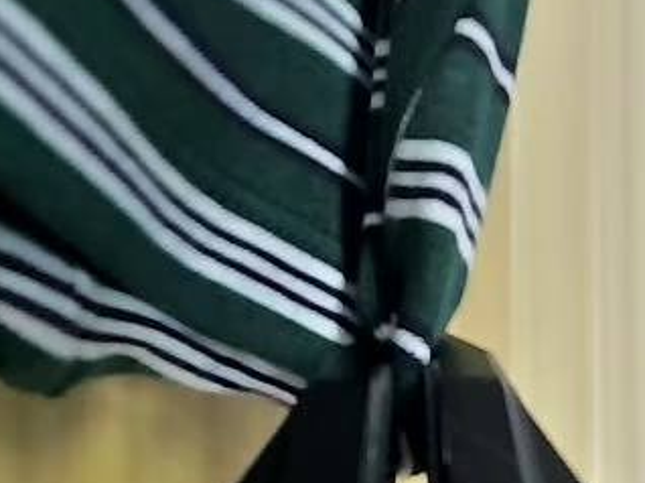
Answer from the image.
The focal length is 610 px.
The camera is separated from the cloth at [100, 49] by 10.3 centimetres.
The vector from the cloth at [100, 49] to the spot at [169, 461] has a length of 7.3 centimetres.
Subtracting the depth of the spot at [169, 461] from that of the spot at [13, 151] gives -2.2 centimetres.
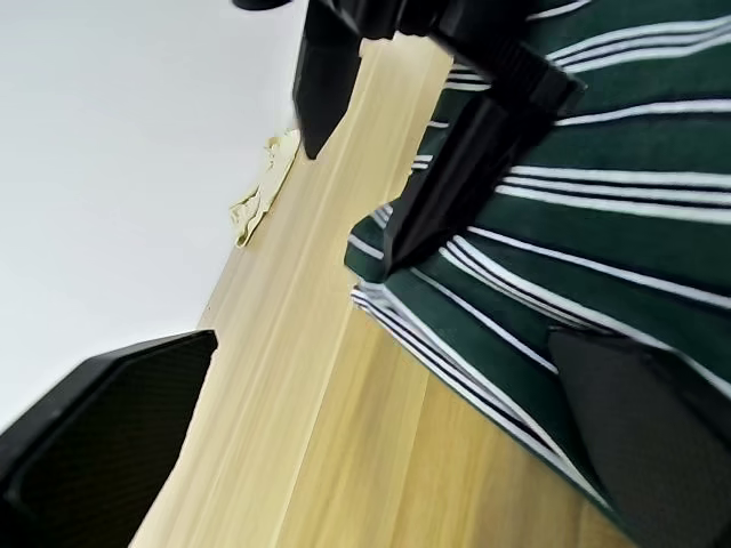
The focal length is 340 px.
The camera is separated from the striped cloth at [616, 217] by 10.0 centimetres.
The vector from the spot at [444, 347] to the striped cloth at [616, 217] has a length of 6.8 centimetres.
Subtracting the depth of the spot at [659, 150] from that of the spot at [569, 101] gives 3.0 centimetres.
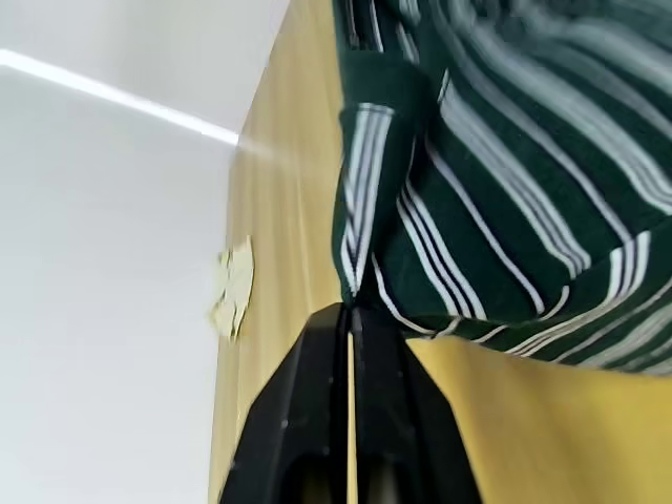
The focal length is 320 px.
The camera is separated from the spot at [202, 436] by 65.3 centimetres.
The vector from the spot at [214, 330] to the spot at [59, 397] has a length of 29.0 centimetres.
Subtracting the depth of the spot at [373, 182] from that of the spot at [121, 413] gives 49.8 centimetres.
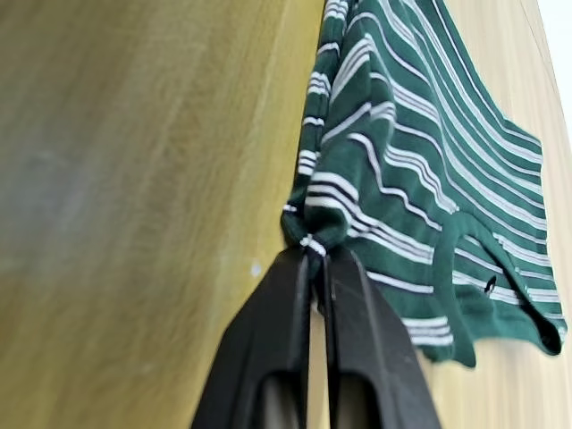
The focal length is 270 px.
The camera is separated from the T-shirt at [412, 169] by 15.0 centimetres.
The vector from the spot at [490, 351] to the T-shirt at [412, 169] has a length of 14.9 centimetres.
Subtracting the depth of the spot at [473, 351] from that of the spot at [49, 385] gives -9.5 centimetres.
